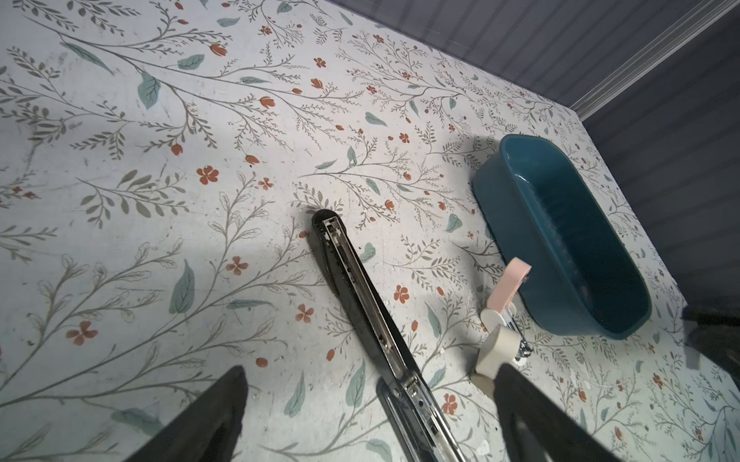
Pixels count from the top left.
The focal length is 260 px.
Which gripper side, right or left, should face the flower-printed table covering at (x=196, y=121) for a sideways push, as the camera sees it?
left
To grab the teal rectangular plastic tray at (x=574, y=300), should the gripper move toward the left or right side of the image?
right
